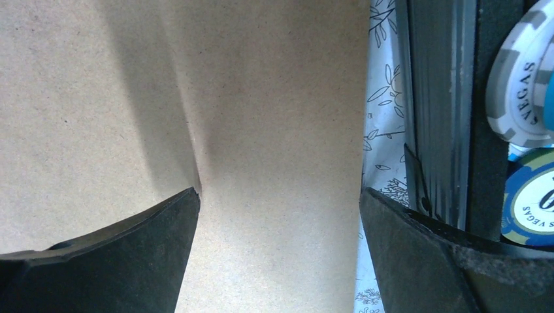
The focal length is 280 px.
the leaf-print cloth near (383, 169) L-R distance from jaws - Right 0.053 metres
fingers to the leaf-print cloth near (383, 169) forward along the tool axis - 0.005 metres
